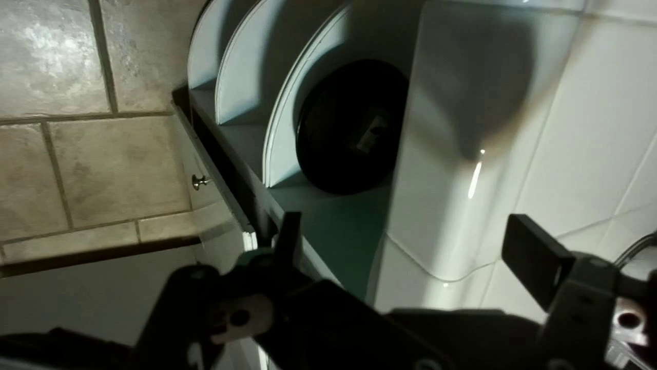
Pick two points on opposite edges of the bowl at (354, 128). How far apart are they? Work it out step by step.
Actual span ≈ 17.3 cm
Edges: (338, 194), (360, 61)
Apparent span = √((360 − 338)² + (194 − 61)²) = 135 px
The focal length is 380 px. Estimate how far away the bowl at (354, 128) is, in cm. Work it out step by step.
Depth = focal length × actual span / apparent span = 380 × 17.3 / 135 = 48.7 cm
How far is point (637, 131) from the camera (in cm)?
27.0
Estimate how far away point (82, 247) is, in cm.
101.4
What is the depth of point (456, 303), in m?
0.243
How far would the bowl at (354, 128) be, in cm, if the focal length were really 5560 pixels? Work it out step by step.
Depth = focal length × actual span / apparent span = 5560 × 17.3 / 135 = 712.5 cm
